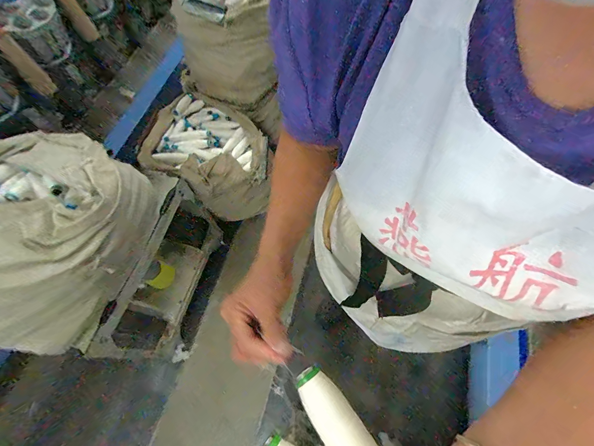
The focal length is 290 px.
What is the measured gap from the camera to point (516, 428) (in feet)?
0.765

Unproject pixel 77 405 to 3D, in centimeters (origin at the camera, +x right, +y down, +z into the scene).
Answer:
(-73.2, 60.9, 95.3)

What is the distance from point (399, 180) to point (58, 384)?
122.5cm

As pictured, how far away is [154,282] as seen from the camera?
44.29 inches

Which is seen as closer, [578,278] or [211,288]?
[578,278]

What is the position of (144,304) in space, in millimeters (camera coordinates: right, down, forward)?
(-583, 312, 1092)

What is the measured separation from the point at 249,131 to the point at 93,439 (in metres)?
1.277

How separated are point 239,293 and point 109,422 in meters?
1.129

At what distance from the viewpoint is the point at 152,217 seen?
867 millimetres

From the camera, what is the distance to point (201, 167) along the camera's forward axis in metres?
1.135

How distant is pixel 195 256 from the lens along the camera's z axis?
1259 mm

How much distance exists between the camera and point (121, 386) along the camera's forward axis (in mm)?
1065

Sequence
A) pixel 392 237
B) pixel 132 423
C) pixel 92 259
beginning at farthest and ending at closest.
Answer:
pixel 132 423 > pixel 92 259 > pixel 392 237

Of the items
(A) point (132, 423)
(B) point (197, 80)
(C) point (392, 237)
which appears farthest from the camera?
(B) point (197, 80)

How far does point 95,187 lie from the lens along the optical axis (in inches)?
24.21

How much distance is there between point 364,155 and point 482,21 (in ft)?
0.361

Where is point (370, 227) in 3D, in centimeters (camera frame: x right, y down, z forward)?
(7.2, 0.4, 28.1)

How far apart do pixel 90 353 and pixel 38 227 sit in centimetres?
62.0

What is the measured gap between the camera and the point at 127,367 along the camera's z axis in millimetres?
1074

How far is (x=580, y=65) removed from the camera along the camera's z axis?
0.452 feet

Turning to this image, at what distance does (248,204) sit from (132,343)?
28.62 inches

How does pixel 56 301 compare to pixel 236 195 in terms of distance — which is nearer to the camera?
pixel 56 301

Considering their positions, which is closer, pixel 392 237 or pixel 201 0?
pixel 392 237
